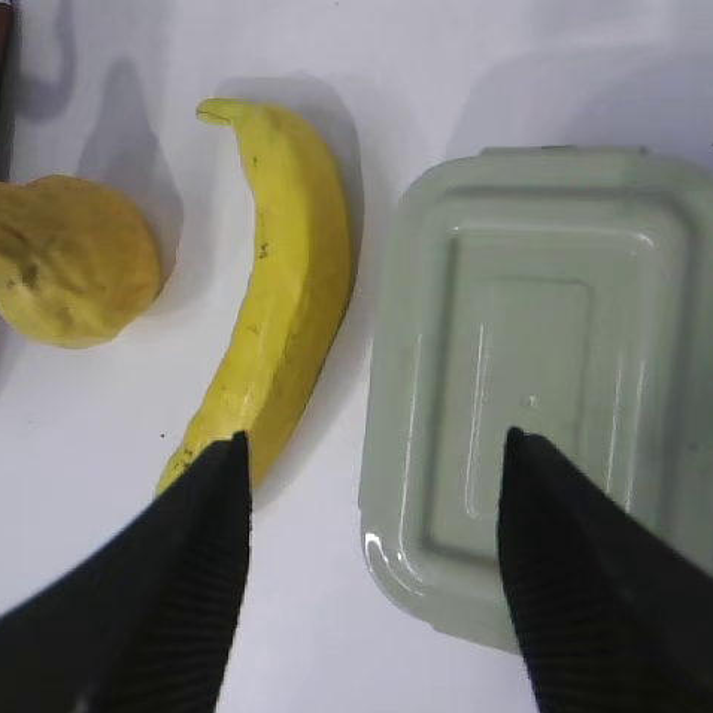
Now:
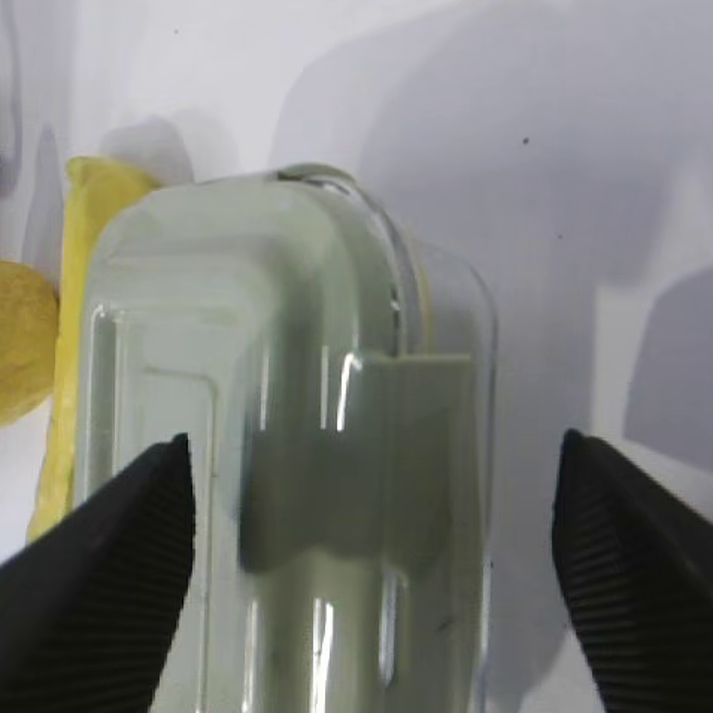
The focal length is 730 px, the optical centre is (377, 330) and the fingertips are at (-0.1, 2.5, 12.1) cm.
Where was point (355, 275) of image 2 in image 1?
out of view
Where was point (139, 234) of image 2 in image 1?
[495, 177]
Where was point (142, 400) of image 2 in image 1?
[492, 299]
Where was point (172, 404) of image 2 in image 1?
[534, 302]
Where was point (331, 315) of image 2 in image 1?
out of view
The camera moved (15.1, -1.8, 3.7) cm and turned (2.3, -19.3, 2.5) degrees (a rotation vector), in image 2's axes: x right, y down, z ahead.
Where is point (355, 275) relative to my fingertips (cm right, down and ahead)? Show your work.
Match in image 1: out of view, so can't triangulate
Depth by eye ≈ 11.3 cm
Right of the camera = (x - centre x) × depth / focal length = (355 - 377) × 11.3 / 730 = -0.3 cm
Down from the camera = (y - centre y) × depth / focal length = (275 - 330) × 11.3 / 730 = -0.9 cm
From the fingertips = (right, down, depth) - fingertips = (-0.3, -0.9, 11.3) - (-0.1, 2.5, 12.1) = (-0.2, -3.4, -0.8) cm
Between the fingers? no
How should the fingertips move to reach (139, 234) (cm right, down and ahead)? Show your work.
Match in image 1: (495, 177)
Lens distortion: small
Without the rotation = (495, 177) rotated by (-2.3, 19.3, -2.5) degrees = (763, 180)
Shift in x = 763 - 139 = 624 px
Pixels from centre = 763 - 377 = 386 px
Depth = (focal length × move right - pixels from centre × move ahead) / shift = (730 × 15.1 - 386 × 3.7) / 624 = (11023 - 1428.2) / 624 = 9594.8 / 624 = 15.4 cm
Right of the camera = (x - centre x) × depth / focal length = (139 - 377) × 15.4 / 730 = -5.0 cm
Down from the camera = (y - centre y) × depth / focal length = (234 - 330) × 15.4 / 730 = -2.0 cm
From the fingertips = (right, down, depth) - fingertips = (-5.0, -2.0, 15.4) - (-0.1, 2.5, 12.1) = (-4.9, -4.5, 3.3) cm
Between the fingers? no
